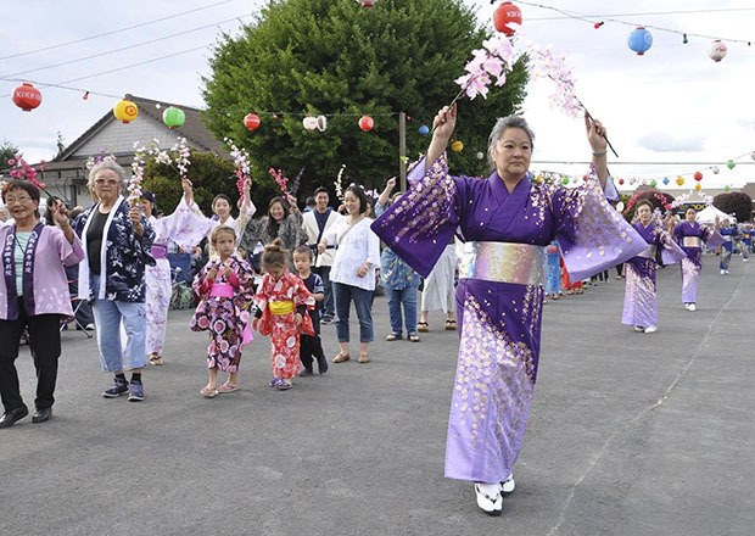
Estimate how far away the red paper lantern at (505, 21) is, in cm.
709.8
